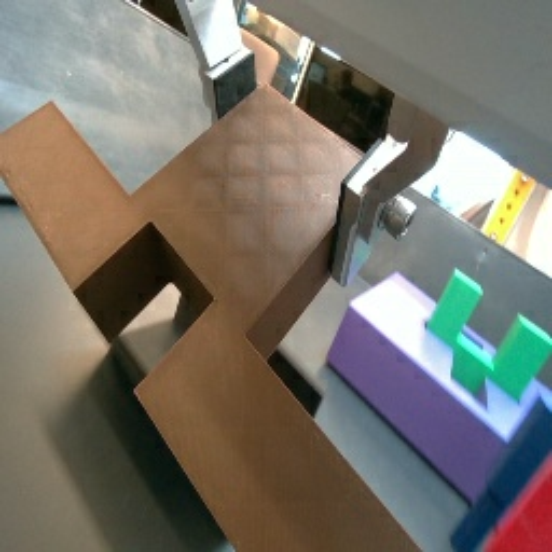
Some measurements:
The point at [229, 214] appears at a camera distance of 11.2 centimetres.
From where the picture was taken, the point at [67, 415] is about 17.6 centimetres away.
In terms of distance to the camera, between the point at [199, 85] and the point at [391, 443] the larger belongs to the point at [199, 85].
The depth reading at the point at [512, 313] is 51.1 centimetres.
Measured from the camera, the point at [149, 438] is 18.8 centimetres away.
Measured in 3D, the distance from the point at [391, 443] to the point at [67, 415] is 24.8 centimetres.
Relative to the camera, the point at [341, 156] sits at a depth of 12.4 centimetres.
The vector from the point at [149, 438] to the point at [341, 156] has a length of 15.3 centimetres.
